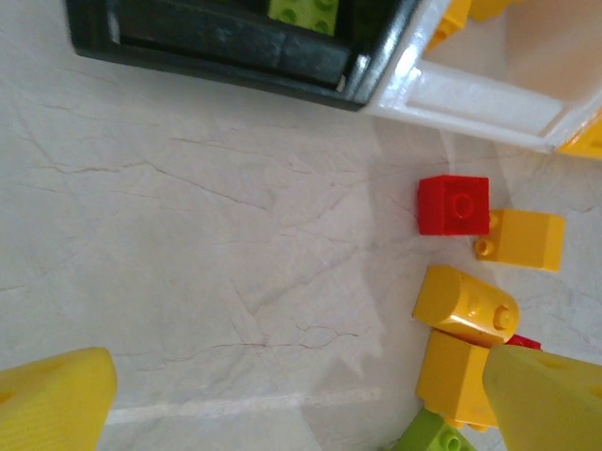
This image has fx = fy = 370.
<question>If the red brick at (453, 204) were moved to the right, would it end up farther from the gripper? Yes or no?</question>
<answer>Yes</answer>
<question>Considering only the vertical axis of the image, is the red brick at (453, 204) down or up from the loose legos?</question>
<answer>Up</answer>
<question>Horizontally, is the gripper to the left or right of the loose legos in the frame?</question>
<answer>Left</answer>
